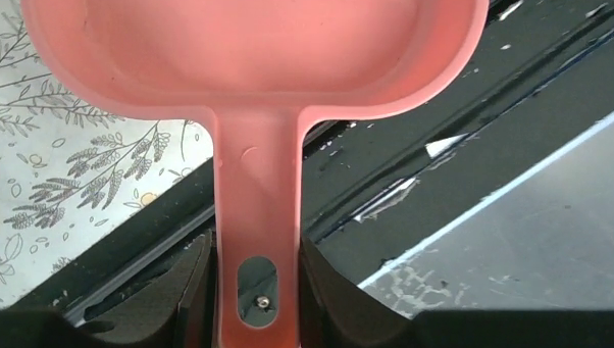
Input: Check whether the spot at (x=517, y=122) lies at a greater depth than the dustpan at (x=253, y=18). Format: JSON
Output: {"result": true}
Input: Find the distance between the spot at (x=292, y=329) and the camera. I need it in m. Format: JSON
Output: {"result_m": 0.130}
Input: In terms of distance to the camera, which is greater: the spot at (x=258, y=39) or the spot at (x=516, y=126)? Format: JSON
Output: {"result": "spot at (x=516, y=126)"}
Input: Give me the range from the camera to the spot at (x=253, y=37). I need it in m. Format: JSON
Output: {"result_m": 0.155}
Input: Estimate how far from the lens the spot at (x=457, y=137) is. I need it in m. Format: JSON
Output: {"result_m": 0.304}
Input: Check: the spot at (x=549, y=33) nearer than 0.4 m to camera? Format: JSON
Output: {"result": true}
